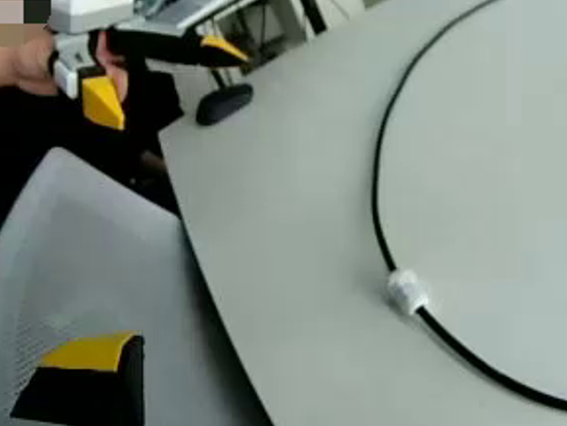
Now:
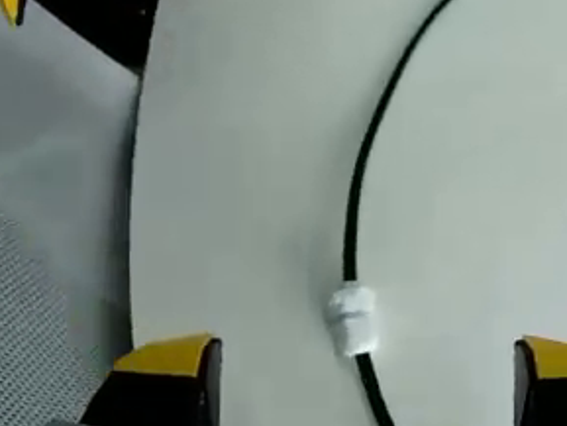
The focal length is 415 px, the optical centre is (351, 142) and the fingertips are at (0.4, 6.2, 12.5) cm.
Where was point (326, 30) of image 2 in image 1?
[313, 145]
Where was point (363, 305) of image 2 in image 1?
[408, 280]
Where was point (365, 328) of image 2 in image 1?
[415, 292]
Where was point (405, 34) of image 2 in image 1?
[371, 130]
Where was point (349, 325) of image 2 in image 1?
[405, 294]
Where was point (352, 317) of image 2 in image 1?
[404, 289]
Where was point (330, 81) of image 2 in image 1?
[327, 175]
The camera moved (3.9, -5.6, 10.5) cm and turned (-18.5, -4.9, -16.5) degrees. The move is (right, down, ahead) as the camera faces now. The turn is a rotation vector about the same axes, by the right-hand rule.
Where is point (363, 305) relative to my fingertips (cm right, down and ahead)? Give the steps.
Match in image 1: (408, 280)
Lens distortion: small
With the camera's turn undone = (408, 280) rotated by (18.5, 4.9, 16.5) degrees = (419, 158)
Disparity in y = 158 - 305 = -147 px
Pixels from centre = 158 - 142 = 16 px
Depth = (focal length * move down - pixels from centre * move ahead) / disparity = (415 * (-5.6) - 16 * 10.5) / (-147) = (-2324 - 168) / (-147) = -2492 / (-147) = 17.0 cm
Right of the camera ≈ 0.5 cm
Down from the camera ≈ 7.0 cm
Offset = (right, down, depth) - fingertips = (0.5, 7.0, 17.0) - (0.4, 6.2, 12.5) = (0.1, 0.8, 4.5) cm
Between the fingers? no
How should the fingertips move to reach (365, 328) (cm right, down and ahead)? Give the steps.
Match in image 1: (415, 292)
Lens distortion: noticeable, but triangulation still works here
With the camera's turn undone = (415, 292) rotated by (18.5, 4.9, 16.5) degrees = (422, 171)
Disparity in y = 171 - 328 = -157 px
Pixels from centre = 171 - 142 = 29 px
Depth = (focal length * move down - pixels from centre * move ahead) / disparity = (415 * (-5.6) - 29 * 10.5) / (-157) = (-2324 - 304.5) / (-157) = -2628.5 / (-157) = 16.7 cm
Right of the camera ≈ 0.6 cm
Down from the camera ≈ 8.1 cm
Offset = (right, down, depth) - fingertips = (0.6, 8.1, 16.7) - (0.4, 6.2, 12.5) = (0.2, 1.9, 4.2) cm
Between the fingers? no
